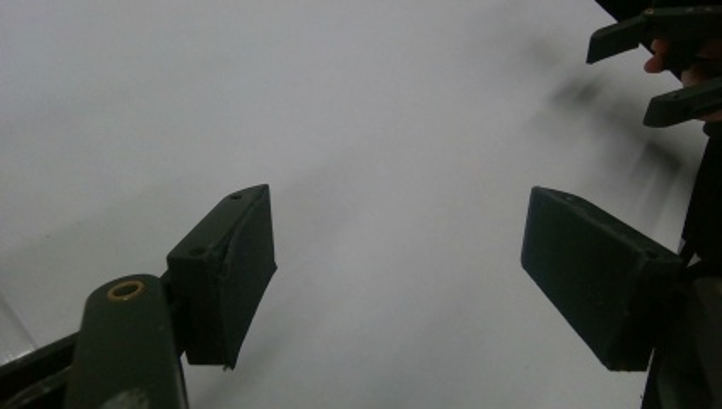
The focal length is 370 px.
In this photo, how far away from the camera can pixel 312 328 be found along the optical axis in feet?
0.504

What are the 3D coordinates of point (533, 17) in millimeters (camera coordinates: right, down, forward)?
(169, -183, 359)

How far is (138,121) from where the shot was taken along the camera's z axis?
0.537 feet

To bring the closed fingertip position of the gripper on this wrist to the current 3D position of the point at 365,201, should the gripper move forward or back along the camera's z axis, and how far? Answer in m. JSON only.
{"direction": "forward", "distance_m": 0.079}

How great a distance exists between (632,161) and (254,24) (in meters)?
0.316

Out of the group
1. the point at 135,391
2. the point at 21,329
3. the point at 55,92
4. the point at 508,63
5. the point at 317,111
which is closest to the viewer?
the point at 135,391

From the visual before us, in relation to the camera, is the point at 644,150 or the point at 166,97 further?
the point at 644,150

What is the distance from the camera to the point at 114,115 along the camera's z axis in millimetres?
161

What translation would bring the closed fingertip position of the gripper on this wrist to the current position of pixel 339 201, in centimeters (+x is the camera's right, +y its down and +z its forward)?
(-2.1, -0.3, 7.3)

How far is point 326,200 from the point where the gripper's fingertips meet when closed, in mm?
76

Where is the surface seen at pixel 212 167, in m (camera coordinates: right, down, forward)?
(-0.068, -0.017, 0.167)

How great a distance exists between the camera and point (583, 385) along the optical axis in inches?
7.60

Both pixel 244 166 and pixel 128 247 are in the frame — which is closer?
pixel 128 247

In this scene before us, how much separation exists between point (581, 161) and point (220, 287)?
296 mm

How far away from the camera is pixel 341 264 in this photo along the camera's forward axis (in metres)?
0.171

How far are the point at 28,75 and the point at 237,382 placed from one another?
0.154 m

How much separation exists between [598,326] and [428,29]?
25.8 cm

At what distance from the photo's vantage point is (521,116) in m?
0.279

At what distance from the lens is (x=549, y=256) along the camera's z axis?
9.4cm

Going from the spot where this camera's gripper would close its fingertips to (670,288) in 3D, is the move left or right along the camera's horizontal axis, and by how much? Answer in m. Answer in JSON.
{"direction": "right", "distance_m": 0.048}

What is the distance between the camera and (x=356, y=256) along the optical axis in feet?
0.576

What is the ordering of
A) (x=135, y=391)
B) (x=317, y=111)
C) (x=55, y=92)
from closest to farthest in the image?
(x=135, y=391) < (x=55, y=92) < (x=317, y=111)

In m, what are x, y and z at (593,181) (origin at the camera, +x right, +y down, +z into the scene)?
(0.176, -0.018, 0.278)

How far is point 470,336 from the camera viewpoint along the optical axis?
0.591ft

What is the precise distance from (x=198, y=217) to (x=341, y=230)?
6.4cm

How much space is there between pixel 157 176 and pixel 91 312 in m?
0.109

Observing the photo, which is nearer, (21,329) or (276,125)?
(21,329)
